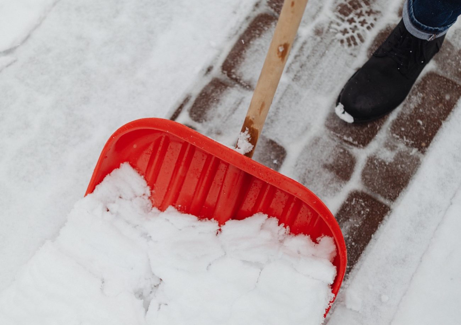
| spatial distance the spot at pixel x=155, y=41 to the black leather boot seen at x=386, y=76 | 0.435 meters |
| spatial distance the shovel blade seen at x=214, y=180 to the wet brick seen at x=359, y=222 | 0.284 meters |
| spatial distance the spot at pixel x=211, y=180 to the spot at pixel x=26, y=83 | 0.410 meters |
